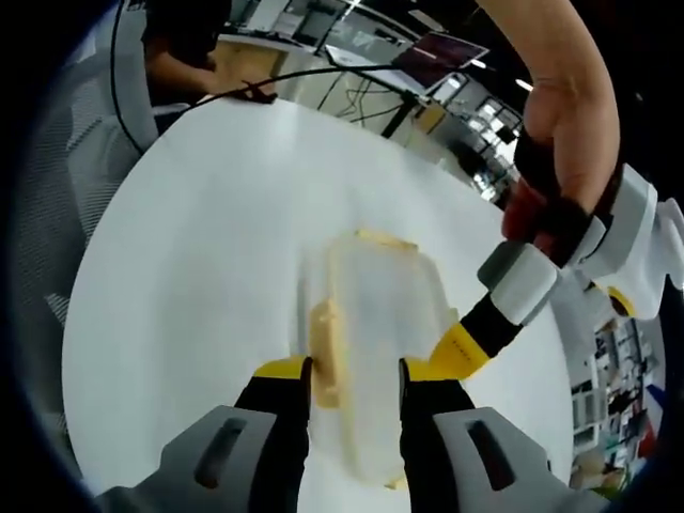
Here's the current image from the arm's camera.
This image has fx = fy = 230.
Q: How far is the surface at column 368, row 157 from me, looking through this camera? Tell me briefly.
A: The surface at column 368, row 157 sits about 40.6 cm away.
Q: 200 cm — is the surface at column 494, row 134 closer than that to the camera? Answer yes or no.
A: No.
Q: In three-dimensional space, how far apart are the surface at column 494, row 134 and the surface at column 320, row 143? Tell me briefly.
A: Straight line: 537.6 cm.
Q: What's the spatial distance between the surface at column 451, row 442 and the surface at column 200, row 281? Tell me briefly.
A: approx 19.3 cm
Q: How far from the camera would you say the surface at column 200, row 281 is? Tell me briefly.
A: Around 15.6 cm.
Q: How far off is the surface at column 273, row 271 from whoever took this picture? Tell me briefly.
A: 19.5 cm or so.
